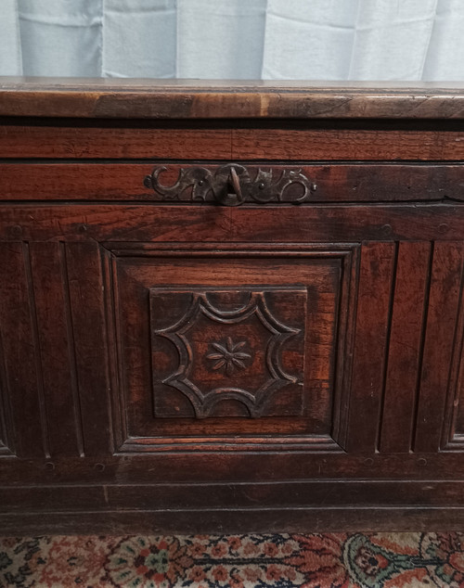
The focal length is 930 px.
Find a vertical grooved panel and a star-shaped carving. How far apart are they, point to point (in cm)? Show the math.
Vertical grooved panel: at (89, 344), depth: about 121.9 cm
Star-shaped carving: at (228, 356), depth: about 123.0 cm
Difference in the image plane: about 18.3 cm
Depth difference = 123.0 - 121.9 = 1.1 cm
Total distance = sqrt(difference in the image plane^2 + depth difference^2) = sqrt(18.3^2 + 1.1^2) = 18.3 cm
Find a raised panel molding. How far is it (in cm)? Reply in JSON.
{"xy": [227, 351], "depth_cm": 122.9}
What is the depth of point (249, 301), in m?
1.205
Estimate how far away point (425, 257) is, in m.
1.190
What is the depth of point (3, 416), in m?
1.250
